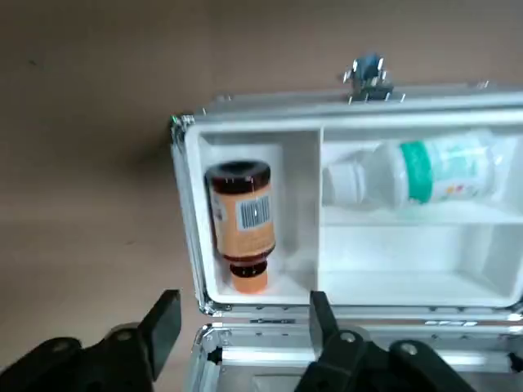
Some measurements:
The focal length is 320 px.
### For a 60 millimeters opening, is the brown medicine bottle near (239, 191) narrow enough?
Yep.

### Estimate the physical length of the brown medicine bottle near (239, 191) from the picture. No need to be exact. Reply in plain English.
It's about 104 millimeters long.

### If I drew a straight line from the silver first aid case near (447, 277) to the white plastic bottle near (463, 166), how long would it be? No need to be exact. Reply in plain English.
My estimate is 116 millimeters.

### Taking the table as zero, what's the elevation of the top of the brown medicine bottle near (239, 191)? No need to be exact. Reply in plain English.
Its top is 124 millimeters up.

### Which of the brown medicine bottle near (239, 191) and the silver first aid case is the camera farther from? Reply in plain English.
The silver first aid case is further away.

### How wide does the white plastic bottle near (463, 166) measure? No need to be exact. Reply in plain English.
Approximately 40 millimeters.

